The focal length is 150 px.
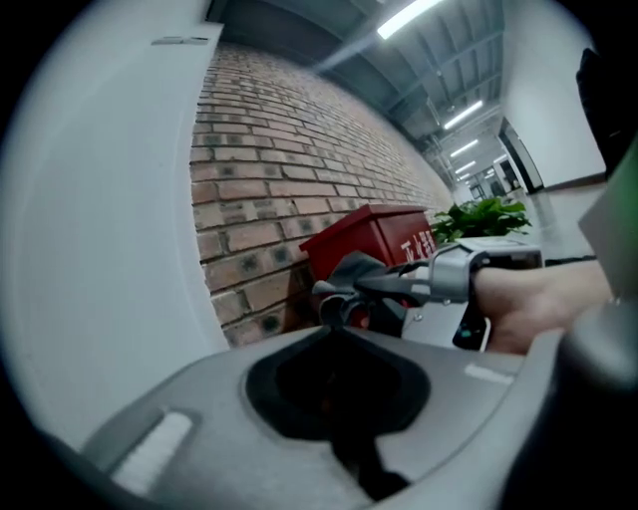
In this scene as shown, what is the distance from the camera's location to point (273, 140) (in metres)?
0.40

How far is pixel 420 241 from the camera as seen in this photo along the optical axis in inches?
11.67

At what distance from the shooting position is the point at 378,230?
20.8 cm

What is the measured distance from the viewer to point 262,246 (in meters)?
0.30

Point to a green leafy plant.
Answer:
(481, 215)

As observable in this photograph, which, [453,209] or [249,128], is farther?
[453,209]

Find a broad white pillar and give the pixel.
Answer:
[109,219]

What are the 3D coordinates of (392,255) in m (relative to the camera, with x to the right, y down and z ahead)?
(0.099, 0.002, 0.207)

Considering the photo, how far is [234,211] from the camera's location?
0.945ft

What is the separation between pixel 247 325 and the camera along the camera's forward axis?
0.24 metres

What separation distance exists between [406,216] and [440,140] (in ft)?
15.03

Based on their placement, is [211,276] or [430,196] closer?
[211,276]

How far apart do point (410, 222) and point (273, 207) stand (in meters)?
0.31

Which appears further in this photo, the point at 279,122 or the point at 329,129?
the point at 329,129

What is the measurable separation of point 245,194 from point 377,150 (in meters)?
1.04

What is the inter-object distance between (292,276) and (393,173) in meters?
1.05

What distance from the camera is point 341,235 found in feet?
0.81

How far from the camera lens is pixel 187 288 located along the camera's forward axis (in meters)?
0.20

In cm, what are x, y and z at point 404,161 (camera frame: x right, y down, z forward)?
(86.1, -99.3, 135.4)
